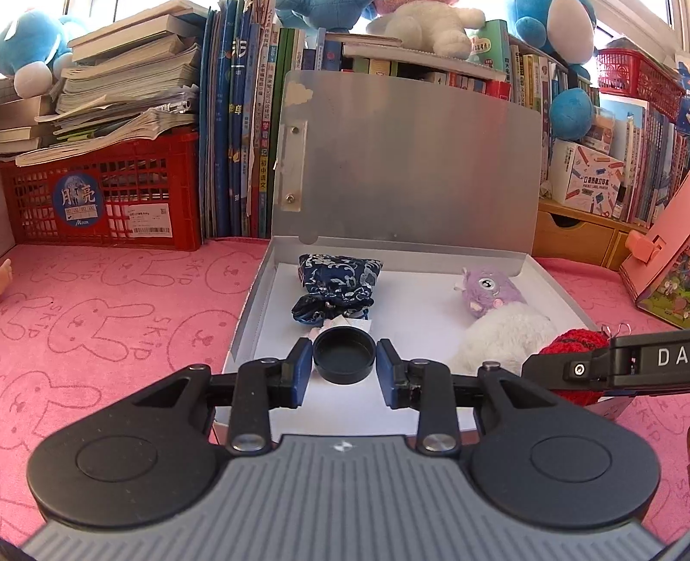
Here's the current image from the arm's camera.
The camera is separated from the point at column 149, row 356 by 20 centimeters.
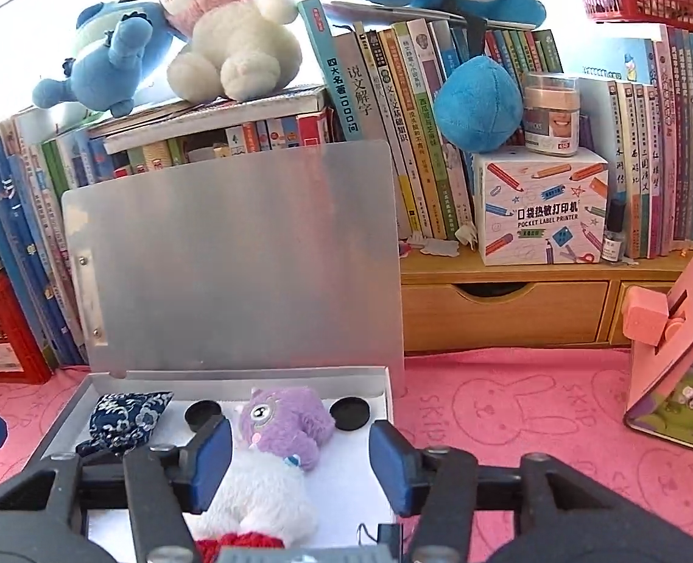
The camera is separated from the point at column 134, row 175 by 37 centimeters.
